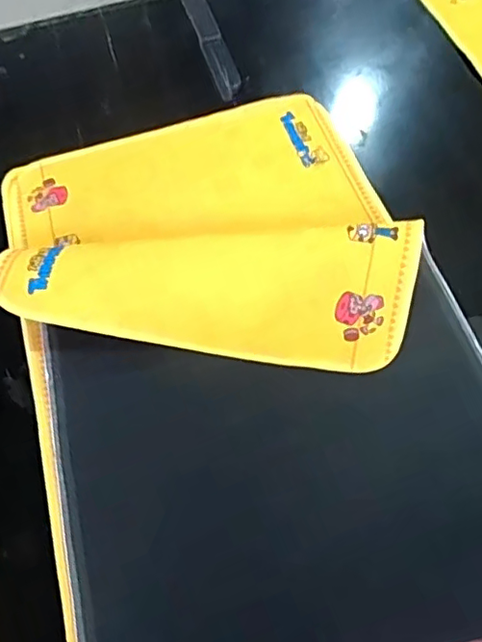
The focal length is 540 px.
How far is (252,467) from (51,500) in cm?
21.9

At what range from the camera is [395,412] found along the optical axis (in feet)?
1.84

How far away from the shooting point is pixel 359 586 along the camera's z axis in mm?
506

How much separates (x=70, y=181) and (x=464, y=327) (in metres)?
0.60

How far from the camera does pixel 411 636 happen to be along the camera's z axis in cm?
47.3

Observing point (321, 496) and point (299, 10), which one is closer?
point (321, 496)

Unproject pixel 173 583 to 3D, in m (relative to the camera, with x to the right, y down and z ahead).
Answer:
(-0.066, 0.262, 0.498)

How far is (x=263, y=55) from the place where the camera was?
110.3 centimetres

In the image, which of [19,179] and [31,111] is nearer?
[19,179]

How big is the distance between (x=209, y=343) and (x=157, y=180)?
322 mm

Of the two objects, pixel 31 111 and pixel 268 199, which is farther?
pixel 31 111

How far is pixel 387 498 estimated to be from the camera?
0.53 m

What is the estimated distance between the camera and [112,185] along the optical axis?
85.5 centimetres

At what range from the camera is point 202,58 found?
3.541ft

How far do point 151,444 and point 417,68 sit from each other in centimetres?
83.2

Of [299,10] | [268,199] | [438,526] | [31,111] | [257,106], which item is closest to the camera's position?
[438,526]

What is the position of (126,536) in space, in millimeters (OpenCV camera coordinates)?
(-114, 218, 516)

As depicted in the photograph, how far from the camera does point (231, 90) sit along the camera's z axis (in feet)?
3.44

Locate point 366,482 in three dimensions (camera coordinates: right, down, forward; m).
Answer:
(0.135, 0.174, 0.545)

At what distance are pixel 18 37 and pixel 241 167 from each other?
0.62m

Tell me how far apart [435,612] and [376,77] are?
0.90 metres

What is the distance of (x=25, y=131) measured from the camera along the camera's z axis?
0.97 m

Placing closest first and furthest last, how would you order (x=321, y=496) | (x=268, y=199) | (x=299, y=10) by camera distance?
1. (x=321, y=496)
2. (x=268, y=199)
3. (x=299, y=10)
